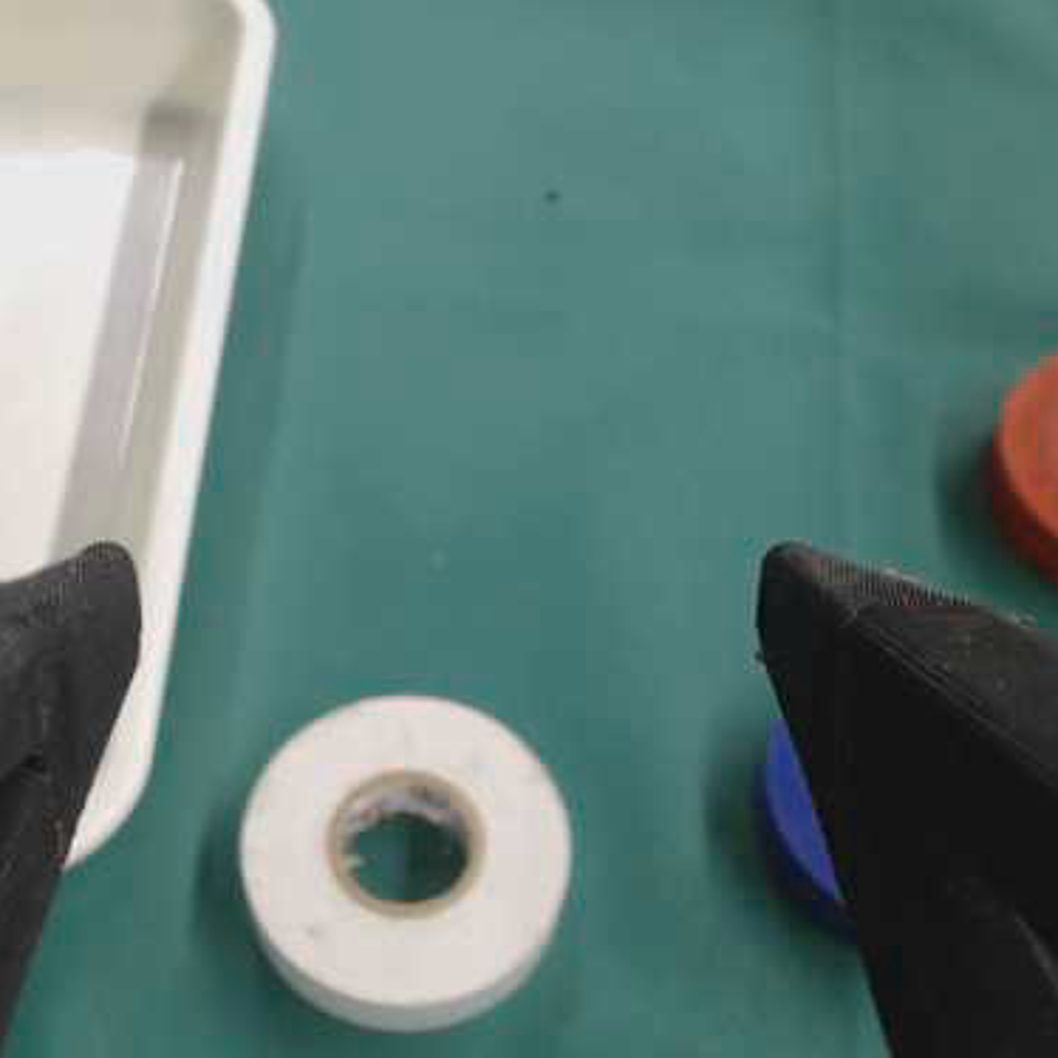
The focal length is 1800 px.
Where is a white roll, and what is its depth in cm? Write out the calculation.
Pixel: (383, 963)
Edges: (405, 697), (405, 1031)
Apparent size = 1031 − 697 = 334 px
Real size ≈ 7.9 cm
Distance from the camera = focal length × real size ÷ apparent size = 1800 × 7.9 ÷ 334 = 42.6 cm
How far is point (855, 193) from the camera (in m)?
0.55
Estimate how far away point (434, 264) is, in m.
0.53
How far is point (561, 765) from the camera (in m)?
0.45
